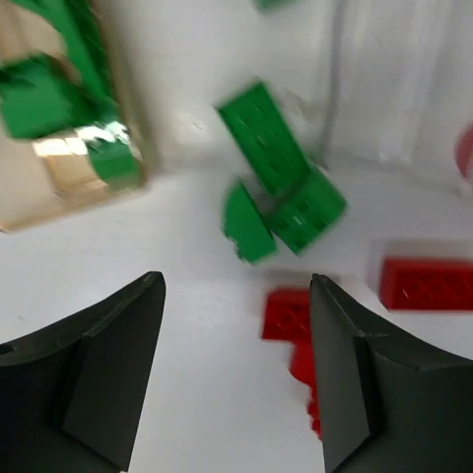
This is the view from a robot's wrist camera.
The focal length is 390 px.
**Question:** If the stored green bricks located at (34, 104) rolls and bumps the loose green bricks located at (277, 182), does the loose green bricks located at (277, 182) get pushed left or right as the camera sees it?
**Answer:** Right.

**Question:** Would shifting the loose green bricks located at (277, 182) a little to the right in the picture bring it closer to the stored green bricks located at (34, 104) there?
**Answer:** No.

